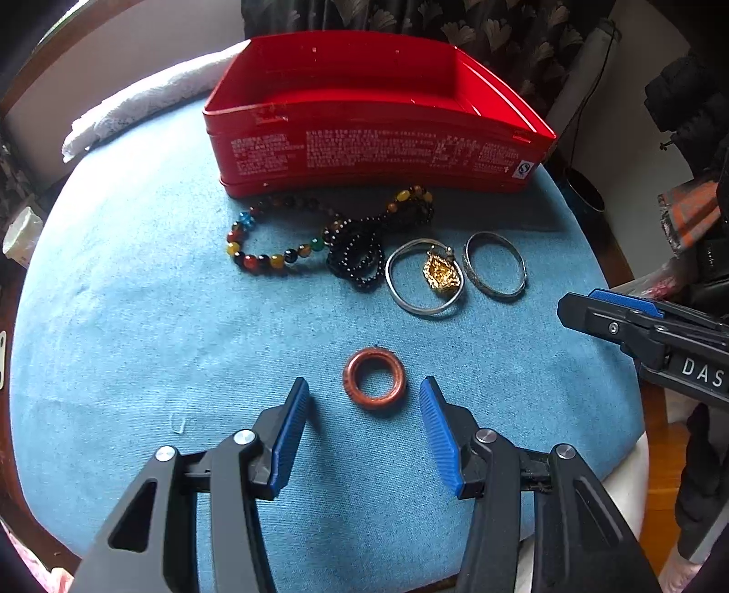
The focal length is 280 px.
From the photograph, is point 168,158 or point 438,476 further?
point 168,158

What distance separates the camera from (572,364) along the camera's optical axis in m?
0.146

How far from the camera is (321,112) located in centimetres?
12.0

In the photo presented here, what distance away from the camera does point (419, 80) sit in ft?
0.886

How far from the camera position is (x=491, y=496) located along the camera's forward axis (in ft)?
0.159

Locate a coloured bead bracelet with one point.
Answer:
[269,246]

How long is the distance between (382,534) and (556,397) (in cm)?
12.6

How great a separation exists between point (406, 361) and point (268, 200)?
0.127 meters

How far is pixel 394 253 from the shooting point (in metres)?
0.157

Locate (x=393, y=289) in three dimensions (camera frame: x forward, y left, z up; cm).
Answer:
(14.9, -1.5, 1.1)

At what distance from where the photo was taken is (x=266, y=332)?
0.441 ft

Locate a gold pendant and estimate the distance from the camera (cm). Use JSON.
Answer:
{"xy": [430, 276], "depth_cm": 15.4}

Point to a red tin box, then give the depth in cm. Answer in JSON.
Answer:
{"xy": [377, 151], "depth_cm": 15.2}

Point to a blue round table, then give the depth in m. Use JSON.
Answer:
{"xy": [136, 319], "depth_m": 0.126}

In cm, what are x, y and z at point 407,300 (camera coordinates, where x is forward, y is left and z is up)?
(15.0, -2.3, 0.5)

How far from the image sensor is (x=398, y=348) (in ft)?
0.455

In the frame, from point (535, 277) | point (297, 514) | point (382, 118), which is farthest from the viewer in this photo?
point (535, 277)

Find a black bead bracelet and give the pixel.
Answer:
[359,260]

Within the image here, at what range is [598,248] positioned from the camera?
83.3cm

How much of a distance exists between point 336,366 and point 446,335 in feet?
0.197

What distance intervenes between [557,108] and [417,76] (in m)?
0.880

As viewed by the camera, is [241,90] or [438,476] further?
[241,90]

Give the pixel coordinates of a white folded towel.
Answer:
(151, 100)
